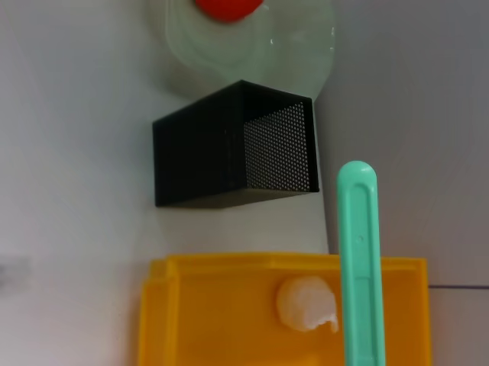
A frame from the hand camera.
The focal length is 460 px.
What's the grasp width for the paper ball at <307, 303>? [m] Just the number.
0.056
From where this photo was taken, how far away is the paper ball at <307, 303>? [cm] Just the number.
40.3
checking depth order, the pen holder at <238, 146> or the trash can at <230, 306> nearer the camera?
pen holder
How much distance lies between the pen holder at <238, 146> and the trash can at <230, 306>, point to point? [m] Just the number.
0.170
